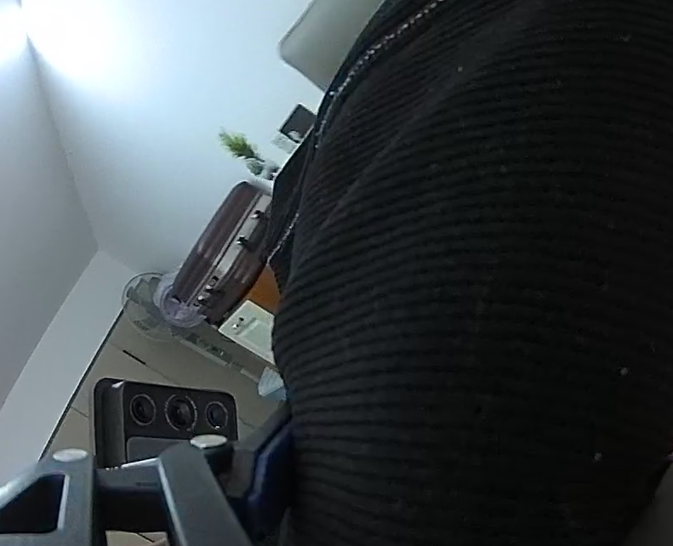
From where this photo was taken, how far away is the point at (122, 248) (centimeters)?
I'd estimate 358.9 cm.
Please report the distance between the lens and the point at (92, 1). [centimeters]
210.6 cm or so.
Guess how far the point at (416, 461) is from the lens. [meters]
About 0.083 m.
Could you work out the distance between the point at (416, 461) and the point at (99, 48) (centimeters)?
Just about 257.1 cm.
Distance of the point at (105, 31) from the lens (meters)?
Depth: 2.206 m.
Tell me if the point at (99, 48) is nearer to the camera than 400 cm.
Yes
